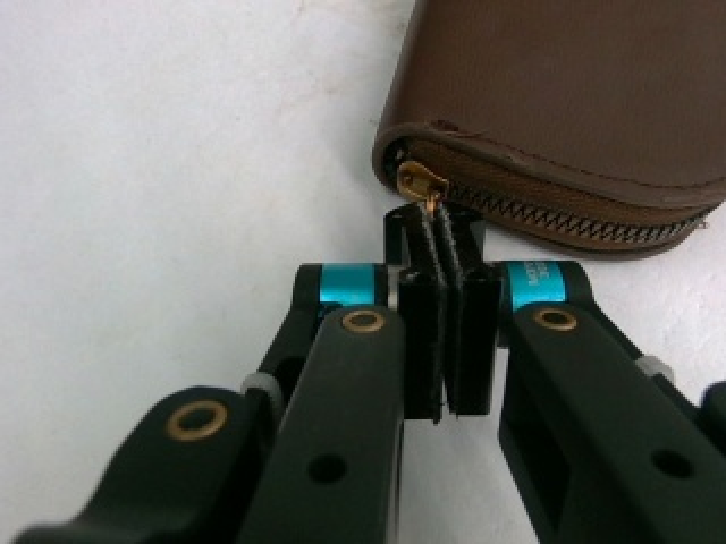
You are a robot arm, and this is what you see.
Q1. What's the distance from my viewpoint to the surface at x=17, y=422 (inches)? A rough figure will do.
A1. Approx. 4 inches

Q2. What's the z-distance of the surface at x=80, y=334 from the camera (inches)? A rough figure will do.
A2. Approx. 4 inches

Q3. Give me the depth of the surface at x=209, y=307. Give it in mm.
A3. Approx. 109 millimeters

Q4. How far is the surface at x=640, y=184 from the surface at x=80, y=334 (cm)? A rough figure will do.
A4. Approx. 12 centimeters

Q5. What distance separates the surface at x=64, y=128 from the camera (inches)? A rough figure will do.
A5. Approx. 5 inches

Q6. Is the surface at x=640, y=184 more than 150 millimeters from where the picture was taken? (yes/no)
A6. No

